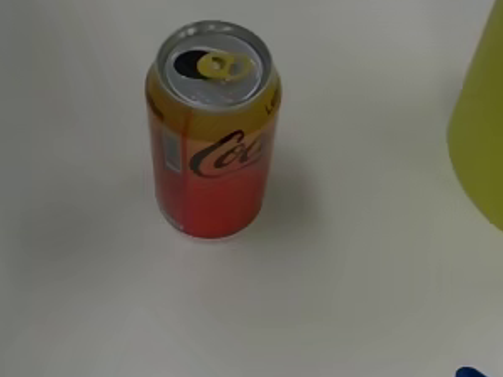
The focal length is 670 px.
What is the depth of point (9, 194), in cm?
39.8
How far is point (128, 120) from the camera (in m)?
0.43
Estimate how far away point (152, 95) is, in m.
0.31
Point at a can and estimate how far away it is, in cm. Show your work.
Pixel: (212, 130)
Edges: (150, 129), (275, 129)
Span in the image = 275 - 150 = 125 px
True span ≈ 6.0 cm
Depth = focal length · true span / span in the image = 670 · 6.0 / 125 = 32.2 cm
